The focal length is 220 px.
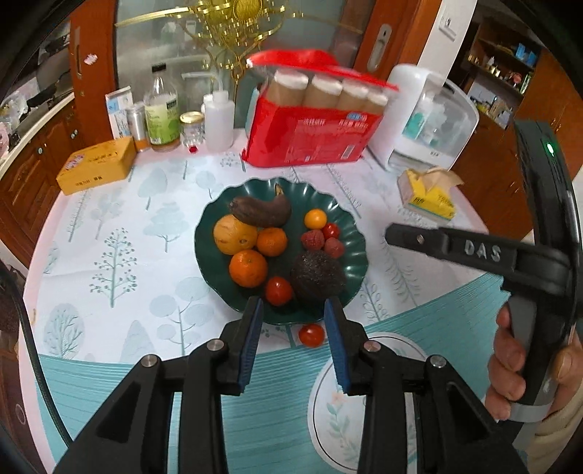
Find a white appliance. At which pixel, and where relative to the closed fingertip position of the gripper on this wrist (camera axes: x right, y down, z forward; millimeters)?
(430, 117), offset (378, -385, 311)

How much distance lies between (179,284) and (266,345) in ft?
0.43

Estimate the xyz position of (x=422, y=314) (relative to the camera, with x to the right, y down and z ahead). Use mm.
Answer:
(210, 107, 299)

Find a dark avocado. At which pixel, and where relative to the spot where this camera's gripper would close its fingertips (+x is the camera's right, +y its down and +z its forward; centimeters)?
(317, 277), offset (3.0, -0.2, 11.2)

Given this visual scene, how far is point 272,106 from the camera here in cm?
29.3

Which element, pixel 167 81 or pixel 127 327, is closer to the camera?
pixel 127 327

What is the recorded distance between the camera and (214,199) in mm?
347

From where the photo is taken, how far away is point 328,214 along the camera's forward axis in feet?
1.17

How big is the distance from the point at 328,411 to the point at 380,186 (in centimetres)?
44.8

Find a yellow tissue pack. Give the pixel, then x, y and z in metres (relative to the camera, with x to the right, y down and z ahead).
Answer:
[430,193], at (0.301, -0.115, 0.405)

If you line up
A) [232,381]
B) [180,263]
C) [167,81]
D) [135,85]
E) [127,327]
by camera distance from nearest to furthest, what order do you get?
[232,381] → [127,327] → [180,263] → [167,81] → [135,85]

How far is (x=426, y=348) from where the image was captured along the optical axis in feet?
0.87

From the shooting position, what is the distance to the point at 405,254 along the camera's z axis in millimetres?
362

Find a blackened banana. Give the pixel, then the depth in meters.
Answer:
(261, 212), 0.250 meters

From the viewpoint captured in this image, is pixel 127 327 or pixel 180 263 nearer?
pixel 127 327

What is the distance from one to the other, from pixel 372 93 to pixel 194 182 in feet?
1.25

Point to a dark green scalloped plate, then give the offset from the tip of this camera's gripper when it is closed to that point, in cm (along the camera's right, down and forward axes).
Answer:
(350, 226), offset (9.4, -6.7, 20.9)

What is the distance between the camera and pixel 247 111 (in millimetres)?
473

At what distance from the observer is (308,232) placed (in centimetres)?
30.4

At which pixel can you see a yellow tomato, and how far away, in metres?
[315,219], 0.317 metres

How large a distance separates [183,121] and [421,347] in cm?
59.2

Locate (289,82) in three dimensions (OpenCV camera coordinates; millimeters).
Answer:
(-1, -244, 267)

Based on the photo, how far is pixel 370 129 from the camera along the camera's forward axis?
0.40 meters
